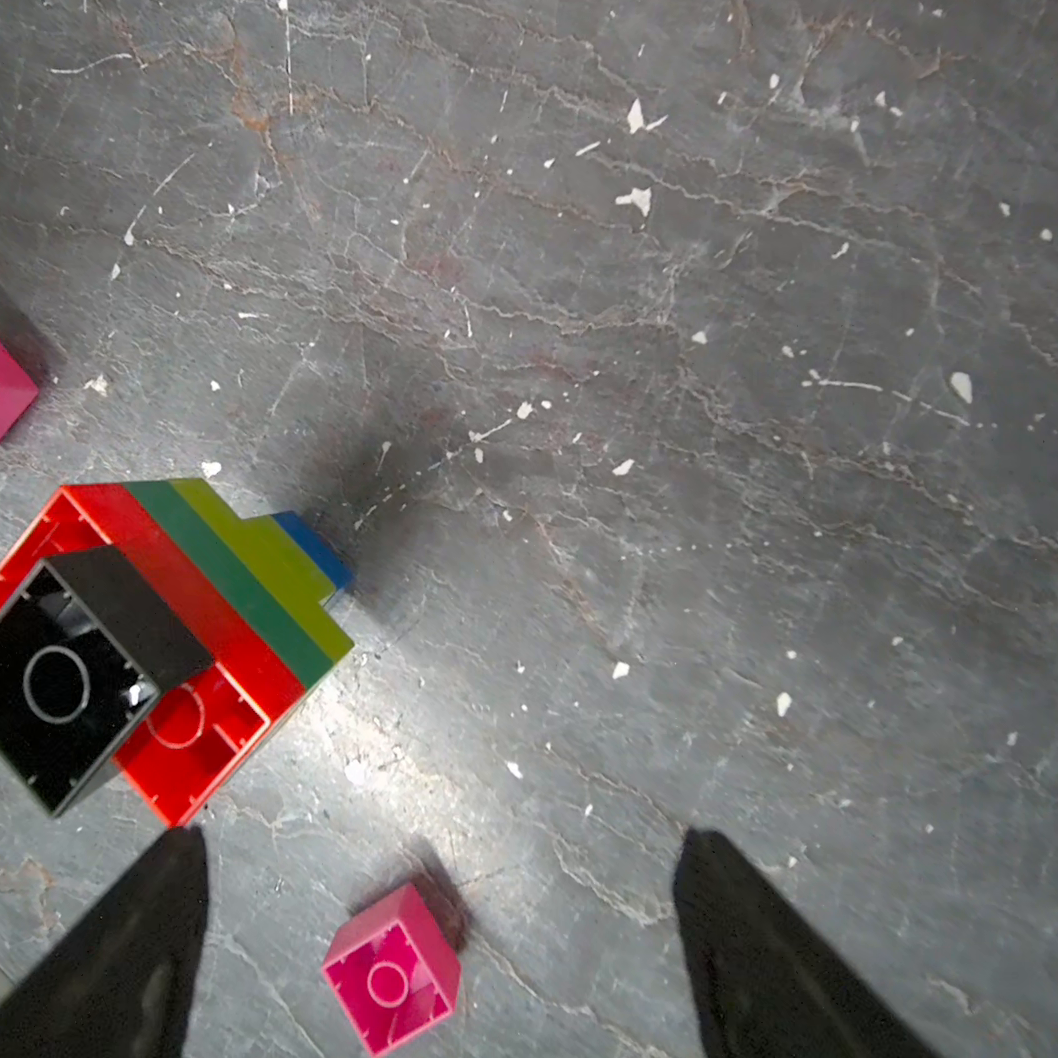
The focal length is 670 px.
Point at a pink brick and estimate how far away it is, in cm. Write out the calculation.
Pixel: (390, 967)
Edge pixels: (341, 1002), (445, 939)
Span in pixels = sqrt((445 - 341)**2 + (1002 - 939)**2) = 122 px
Actual span ~ 3.7 cm
Depth = focal length * actual span / span in pixels = 670 * 3.7 / 122 = 20.3 cm
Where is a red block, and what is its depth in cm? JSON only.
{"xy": [217, 717], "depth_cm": 13.6}
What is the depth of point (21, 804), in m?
0.25
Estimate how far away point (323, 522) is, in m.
0.23
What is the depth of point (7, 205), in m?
0.25
